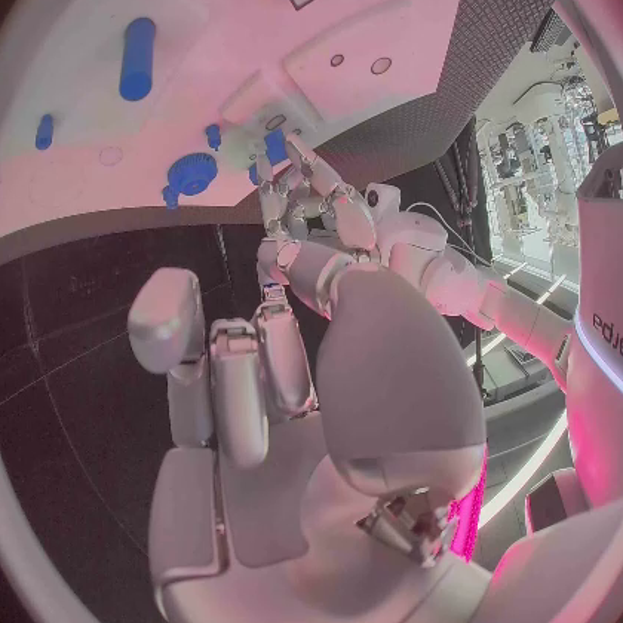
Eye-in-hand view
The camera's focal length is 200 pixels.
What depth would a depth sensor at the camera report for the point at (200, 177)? ~19.1 centimetres
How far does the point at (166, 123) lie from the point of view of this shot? ~11.8 centimetres
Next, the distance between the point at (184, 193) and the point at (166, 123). ~8.7 centimetres
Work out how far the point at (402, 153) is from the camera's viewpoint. ~37.8 centimetres
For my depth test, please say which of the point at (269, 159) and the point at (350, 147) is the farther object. the point at (350, 147)
